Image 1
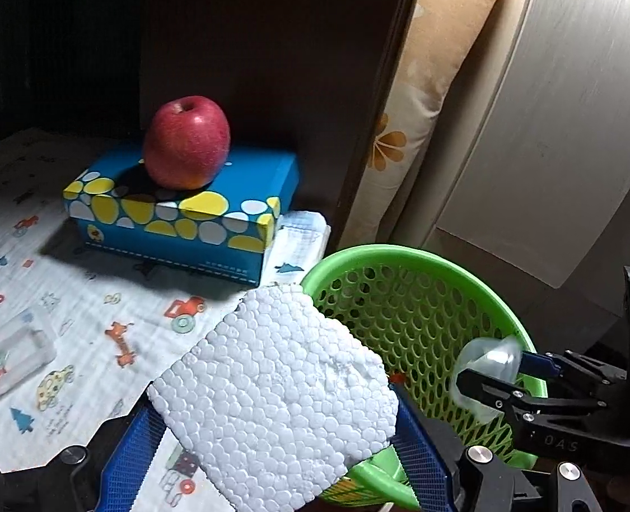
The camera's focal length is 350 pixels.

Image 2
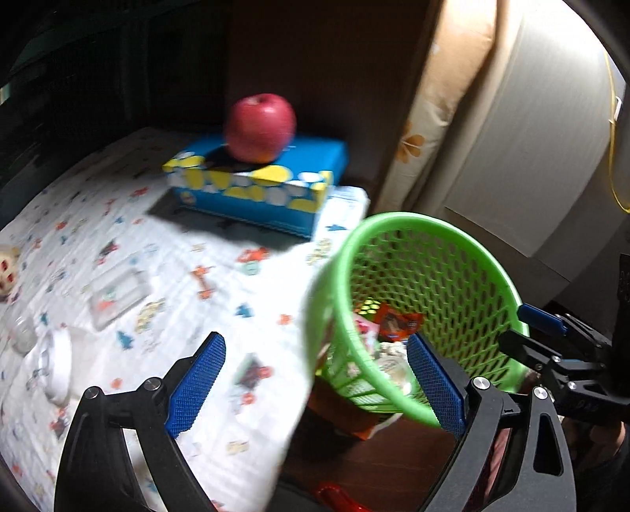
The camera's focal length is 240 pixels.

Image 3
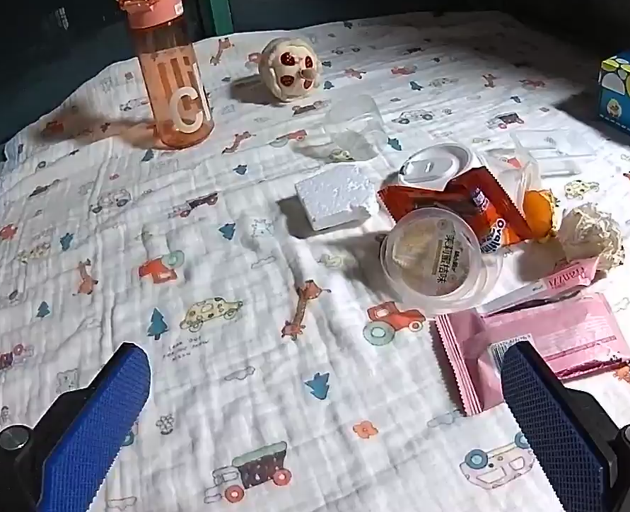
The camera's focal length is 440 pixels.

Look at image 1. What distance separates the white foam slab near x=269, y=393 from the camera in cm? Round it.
9 cm.
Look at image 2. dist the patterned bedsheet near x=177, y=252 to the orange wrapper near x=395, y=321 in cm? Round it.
38 cm.
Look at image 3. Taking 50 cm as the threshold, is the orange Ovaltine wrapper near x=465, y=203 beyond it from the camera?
No.
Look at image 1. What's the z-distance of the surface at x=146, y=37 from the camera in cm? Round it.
34 cm.
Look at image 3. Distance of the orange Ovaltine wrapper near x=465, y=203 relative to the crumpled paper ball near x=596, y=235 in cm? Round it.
11 cm.
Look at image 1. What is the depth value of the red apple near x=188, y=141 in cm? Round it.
27 cm.
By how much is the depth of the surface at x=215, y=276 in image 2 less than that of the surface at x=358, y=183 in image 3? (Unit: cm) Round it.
12 cm.
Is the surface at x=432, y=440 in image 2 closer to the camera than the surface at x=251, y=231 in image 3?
No.
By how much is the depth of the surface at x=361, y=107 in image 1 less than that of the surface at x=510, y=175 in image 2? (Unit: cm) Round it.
6 cm.
